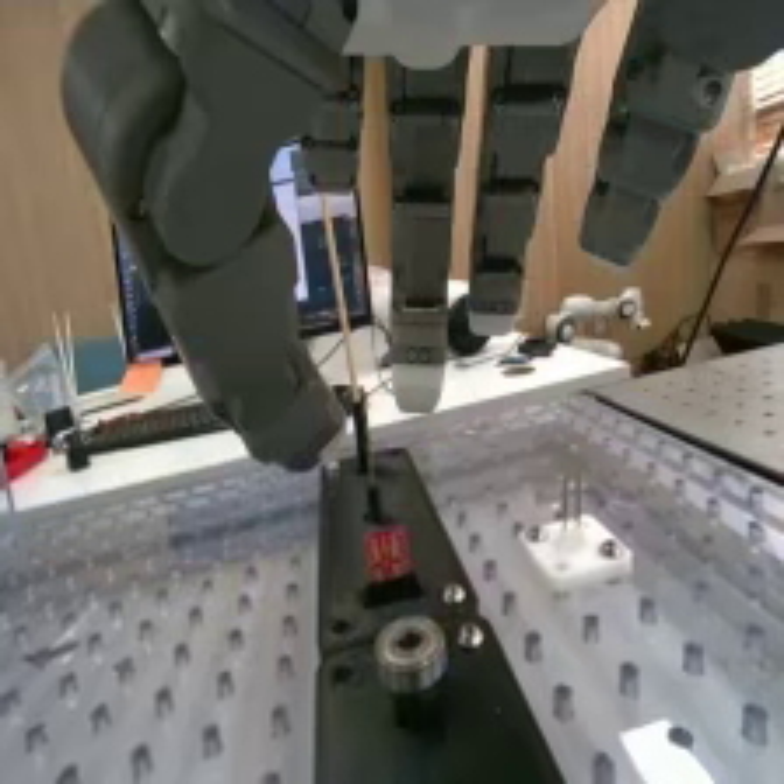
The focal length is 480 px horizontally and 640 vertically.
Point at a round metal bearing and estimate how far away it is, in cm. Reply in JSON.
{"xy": [411, 652], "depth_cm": 15.4}
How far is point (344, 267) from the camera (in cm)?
101.4
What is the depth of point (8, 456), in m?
0.801
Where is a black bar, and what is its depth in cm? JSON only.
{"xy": [481, 726], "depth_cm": 14.8}
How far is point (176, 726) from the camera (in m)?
0.179
